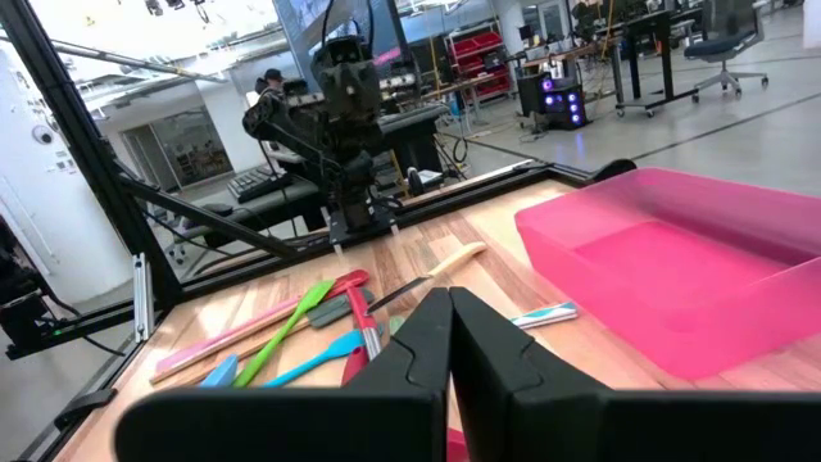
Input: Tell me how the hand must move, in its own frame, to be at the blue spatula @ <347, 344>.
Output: left by 3.2 in, down by 8.5 in and forward by 11.1 in
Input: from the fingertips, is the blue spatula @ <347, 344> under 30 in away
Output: yep
